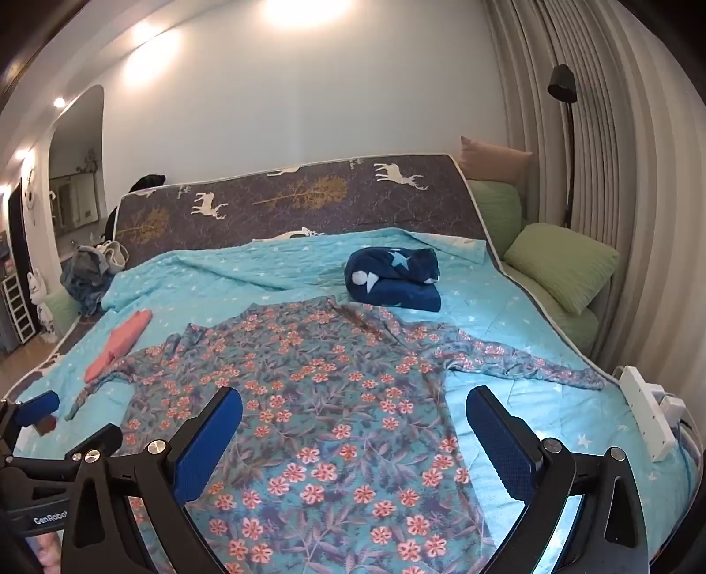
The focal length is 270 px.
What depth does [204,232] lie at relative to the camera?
109.4 cm

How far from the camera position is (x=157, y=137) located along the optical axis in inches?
42.54

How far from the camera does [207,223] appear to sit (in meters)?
1.117

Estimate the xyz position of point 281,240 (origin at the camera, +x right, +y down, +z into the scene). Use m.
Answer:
(-0.275, -0.264, 0.971)

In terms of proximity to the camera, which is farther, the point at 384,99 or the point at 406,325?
the point at 384,99

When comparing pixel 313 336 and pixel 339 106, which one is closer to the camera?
pixel 313 336

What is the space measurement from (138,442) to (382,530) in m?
0.283

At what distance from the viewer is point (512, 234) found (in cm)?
113.7

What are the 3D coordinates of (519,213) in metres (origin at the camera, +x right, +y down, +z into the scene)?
(0.840, -0.497, 1.151)

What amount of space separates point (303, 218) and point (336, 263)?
1.077 ft

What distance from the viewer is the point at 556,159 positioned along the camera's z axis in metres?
0.869

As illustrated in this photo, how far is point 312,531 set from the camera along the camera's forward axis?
0.520 ft

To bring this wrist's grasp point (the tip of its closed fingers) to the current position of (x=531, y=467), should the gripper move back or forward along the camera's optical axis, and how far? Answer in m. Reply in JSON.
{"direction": "back", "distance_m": 0.075}

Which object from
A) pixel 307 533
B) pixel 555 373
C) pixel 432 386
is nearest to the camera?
pixel 307 533

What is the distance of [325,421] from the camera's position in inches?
10.53

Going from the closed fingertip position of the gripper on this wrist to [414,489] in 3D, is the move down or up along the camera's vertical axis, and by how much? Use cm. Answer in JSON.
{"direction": "down", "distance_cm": 11.5}

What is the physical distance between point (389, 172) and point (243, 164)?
2.563 feet

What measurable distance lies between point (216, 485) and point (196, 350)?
0.275 m

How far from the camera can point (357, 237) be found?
976 millimetres

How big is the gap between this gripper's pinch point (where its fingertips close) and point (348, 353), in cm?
25.5

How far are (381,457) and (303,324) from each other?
29.2cm

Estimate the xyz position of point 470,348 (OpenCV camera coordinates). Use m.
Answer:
(0.180, 0.059, 0.399)

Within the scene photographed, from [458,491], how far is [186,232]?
139.1 centimetres

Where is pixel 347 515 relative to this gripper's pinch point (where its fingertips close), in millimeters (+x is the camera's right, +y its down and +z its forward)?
(-8, 126, 43)

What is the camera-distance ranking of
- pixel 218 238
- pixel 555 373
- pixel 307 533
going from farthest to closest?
1. pixel 218 238
2. pixel 555 373
3. pixel 307 533

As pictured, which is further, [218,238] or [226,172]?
[226,172]

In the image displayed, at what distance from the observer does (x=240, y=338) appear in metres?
0.437
